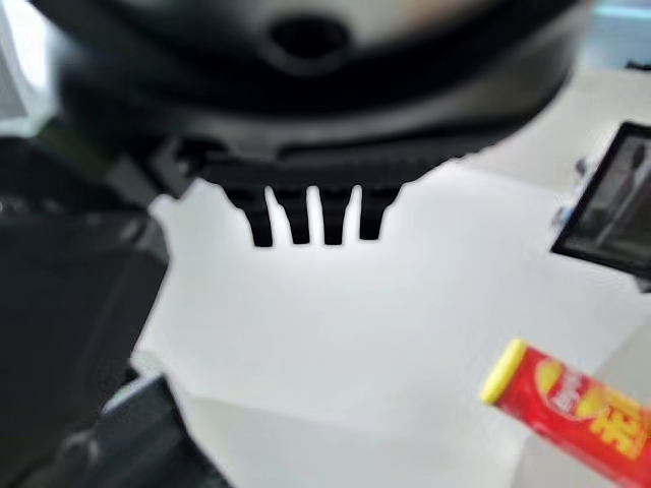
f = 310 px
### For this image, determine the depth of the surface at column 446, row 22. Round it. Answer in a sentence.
I'd say 0.04 metres.

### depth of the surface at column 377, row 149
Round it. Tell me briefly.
0.06 metres or so.

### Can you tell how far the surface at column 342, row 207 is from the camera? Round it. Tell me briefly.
Roughly 0.12 metres.

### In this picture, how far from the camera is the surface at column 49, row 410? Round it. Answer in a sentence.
The camera is 0.07 metres from the surface at column 49, row 410.

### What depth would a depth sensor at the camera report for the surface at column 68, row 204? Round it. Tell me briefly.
Around 0.06 metres.

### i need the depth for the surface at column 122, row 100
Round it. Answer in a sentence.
I'd estimate 0.05 metres.

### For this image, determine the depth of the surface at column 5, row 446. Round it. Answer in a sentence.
The camera is 0.06 metres from the surface at column 5, row 446.

